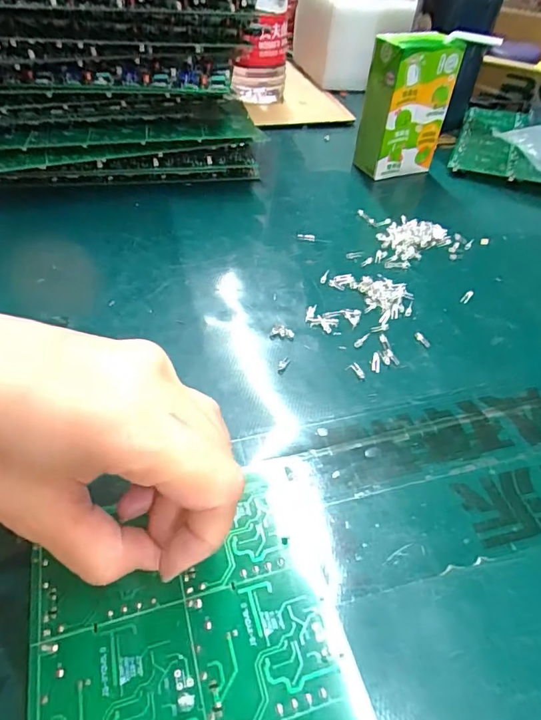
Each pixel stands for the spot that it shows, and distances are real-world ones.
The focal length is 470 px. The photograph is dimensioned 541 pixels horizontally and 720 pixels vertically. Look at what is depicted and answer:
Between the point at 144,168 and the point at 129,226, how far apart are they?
0.210ft

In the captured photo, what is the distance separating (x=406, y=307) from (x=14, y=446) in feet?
0.812

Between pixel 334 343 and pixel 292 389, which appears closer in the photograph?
pixel 292 389

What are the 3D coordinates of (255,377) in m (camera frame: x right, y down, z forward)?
(-0.008, 0.010, 0.262)

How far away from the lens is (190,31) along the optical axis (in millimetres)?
372

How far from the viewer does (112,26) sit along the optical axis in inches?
13.65

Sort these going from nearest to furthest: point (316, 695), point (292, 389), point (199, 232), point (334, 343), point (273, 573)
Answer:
point (316, 695)
point (273, 573)
point (292, 389)
point (334, 343)
point (199, 232)

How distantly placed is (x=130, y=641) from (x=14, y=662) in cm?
4.2

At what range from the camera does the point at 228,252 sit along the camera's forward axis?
341 mm

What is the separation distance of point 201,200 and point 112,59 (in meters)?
0.123

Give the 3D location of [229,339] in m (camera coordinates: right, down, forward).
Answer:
(-0.024, -0.012, 0.280)

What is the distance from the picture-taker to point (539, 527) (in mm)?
213

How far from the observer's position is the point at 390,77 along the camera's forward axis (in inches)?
14.90

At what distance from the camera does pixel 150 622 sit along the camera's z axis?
17.1cm

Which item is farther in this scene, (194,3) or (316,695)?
(194,3)

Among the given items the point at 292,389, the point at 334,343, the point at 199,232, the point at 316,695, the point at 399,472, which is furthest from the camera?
the point at 199,232

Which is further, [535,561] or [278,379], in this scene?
[278,379]

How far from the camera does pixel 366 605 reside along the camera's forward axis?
0.187 meters

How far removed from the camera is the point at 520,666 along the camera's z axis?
17.5 centimetres

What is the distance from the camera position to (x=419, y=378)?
270 millimetres

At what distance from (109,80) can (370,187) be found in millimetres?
235

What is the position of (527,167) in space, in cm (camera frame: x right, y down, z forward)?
(24.5, -18.4, 45.0)

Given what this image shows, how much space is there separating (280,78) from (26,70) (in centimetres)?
28.6
